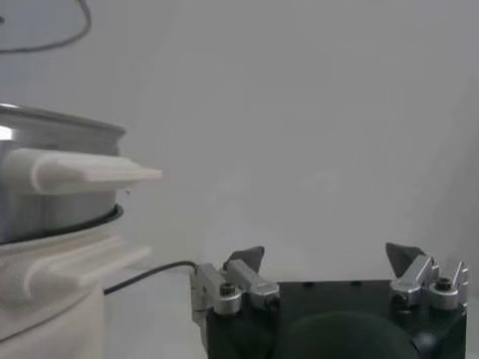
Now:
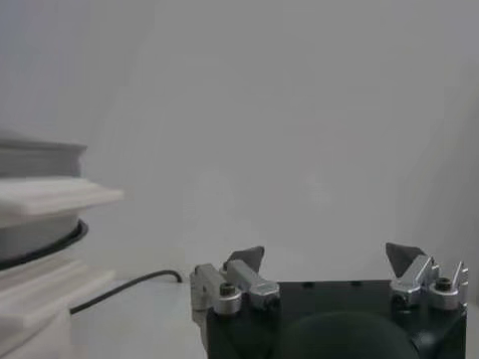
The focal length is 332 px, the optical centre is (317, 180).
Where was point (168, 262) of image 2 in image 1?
[184, 254]
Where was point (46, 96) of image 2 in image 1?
[78, 89]
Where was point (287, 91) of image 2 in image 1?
[308, 89]
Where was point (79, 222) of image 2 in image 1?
[116, 205]
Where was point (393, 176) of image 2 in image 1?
[409, 176]
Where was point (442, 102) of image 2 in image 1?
[459, 104]
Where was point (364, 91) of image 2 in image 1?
[382, 91]
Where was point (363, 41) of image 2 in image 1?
[382, 43]
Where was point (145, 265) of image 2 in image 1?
[164, 256]
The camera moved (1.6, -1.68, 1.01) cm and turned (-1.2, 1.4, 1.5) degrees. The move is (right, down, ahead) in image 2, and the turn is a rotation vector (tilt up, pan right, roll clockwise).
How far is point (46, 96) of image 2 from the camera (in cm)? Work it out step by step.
Same point in image 1: (78, 89)
Lens distortion: small
With the camera's turn undone = (78, 89) rotated by (1.2, -1.4, -1.5) degrees = (62, 86)
Parallax in x = 62 − 46 = 16 px
Pixels from centre = 62 − 317 = -255 px
Depth = (focal length × move right − pixels from centre × move ahead) ÷ parallax = (332 × 1.6 − (-255) × 1.01) ÷ 16 = (531.2 − (-257.55)) ÷ 16 = 788.75 ÷ 16 = 49.3 cm
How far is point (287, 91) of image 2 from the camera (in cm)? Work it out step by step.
Same point in image 1: (308, 89)
Lens distortion: small
With the camera's turn undone = (308, 89) rotated by (1.2, -1.4, -1.5) degrees = (297, 82)
Parallax in x = 297 − 287 = 10 px
Pixels from centre = 297 − 317 = -20 px
Depth = (focal length × move right − pixels from centre × move ahead) ÷ parallax = (332 × 1.6 − (-20) × 1.01) ÷ 10 = (531.2 − (-20.2)) ÷ 10 = 551.4 ÷ 10 = 55.1 cm
